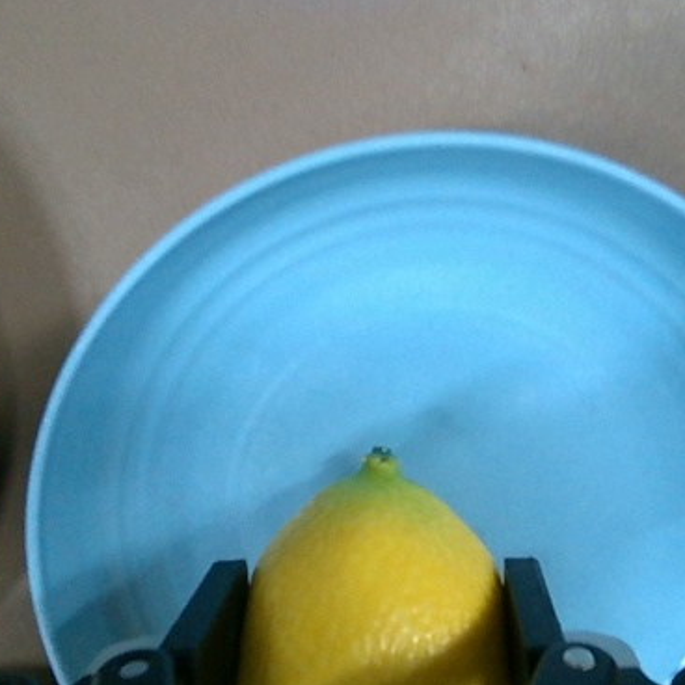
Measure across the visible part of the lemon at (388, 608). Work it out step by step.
Real size ≈ 4.8 cm
Edges: (248, 608), (503, 608)
Size in pixels = 503 - 248 = 255 px
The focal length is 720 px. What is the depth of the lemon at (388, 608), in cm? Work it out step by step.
Distance = focal length · real size / size in pixels = 720 · 4.8 / 255 = 13.6 cm
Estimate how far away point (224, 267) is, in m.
0.16
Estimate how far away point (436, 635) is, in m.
0.12
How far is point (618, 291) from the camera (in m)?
0.16
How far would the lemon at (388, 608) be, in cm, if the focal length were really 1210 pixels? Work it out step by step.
Distance = focal length · real size / size in pixels = 1210 · 4.8 / 255 = 22.8 cm
